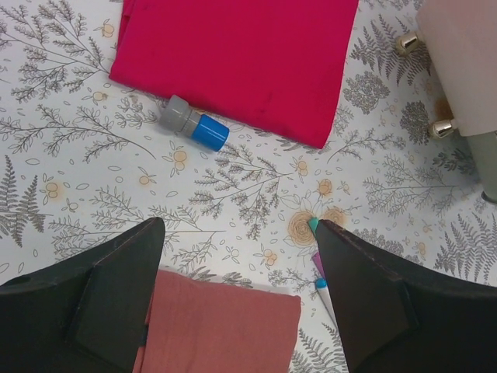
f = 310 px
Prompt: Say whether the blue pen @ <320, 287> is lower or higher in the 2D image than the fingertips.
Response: lower

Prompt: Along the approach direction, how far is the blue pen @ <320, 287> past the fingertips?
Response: 5.2 centimetres

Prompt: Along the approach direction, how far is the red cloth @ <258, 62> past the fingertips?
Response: 23.1 centimetres

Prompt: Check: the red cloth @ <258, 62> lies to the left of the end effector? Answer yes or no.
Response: no

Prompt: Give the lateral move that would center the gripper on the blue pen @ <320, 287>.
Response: 8.8 centimetres right

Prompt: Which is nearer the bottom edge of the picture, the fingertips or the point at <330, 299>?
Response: the point at <330, 299>

